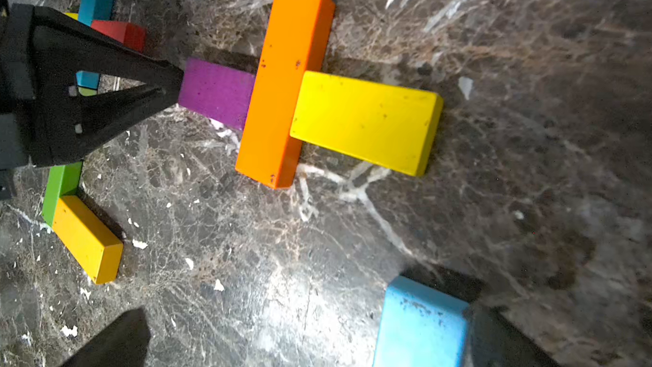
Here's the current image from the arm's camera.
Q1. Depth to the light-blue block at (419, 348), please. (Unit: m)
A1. 0.114m

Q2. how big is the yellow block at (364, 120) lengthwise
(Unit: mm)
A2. 61mm

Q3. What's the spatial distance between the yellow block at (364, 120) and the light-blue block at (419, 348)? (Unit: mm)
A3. 80mm

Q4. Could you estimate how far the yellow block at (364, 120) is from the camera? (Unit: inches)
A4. 5.2in

